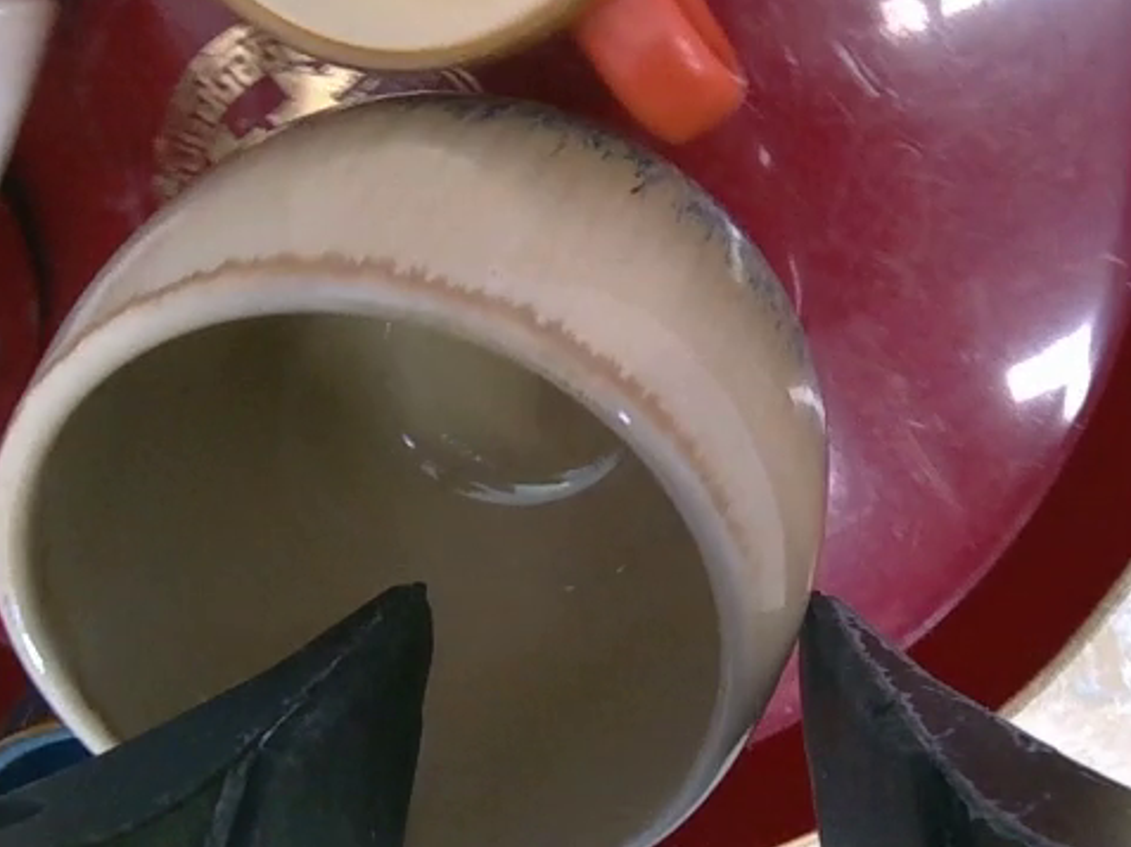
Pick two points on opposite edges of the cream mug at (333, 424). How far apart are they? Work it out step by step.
Real span ~ 8.9 cm
Edge pixels: (102, 274), (762, 704)
Span in the image = sqrt((762 - 102)**2 + (704 - 274)**2) = 788 px
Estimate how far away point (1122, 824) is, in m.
0.068
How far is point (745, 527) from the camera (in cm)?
10.9
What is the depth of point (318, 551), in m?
0.169
